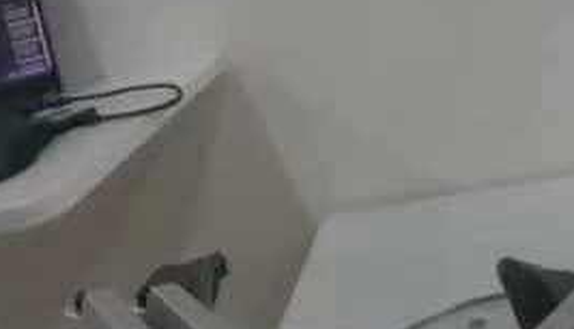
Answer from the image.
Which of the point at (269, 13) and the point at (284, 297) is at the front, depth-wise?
point at (269, 13)

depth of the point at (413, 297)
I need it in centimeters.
61.3

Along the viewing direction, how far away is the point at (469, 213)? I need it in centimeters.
71.1

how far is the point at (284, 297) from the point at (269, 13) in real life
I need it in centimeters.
34.5

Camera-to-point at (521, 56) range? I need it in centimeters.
69.3

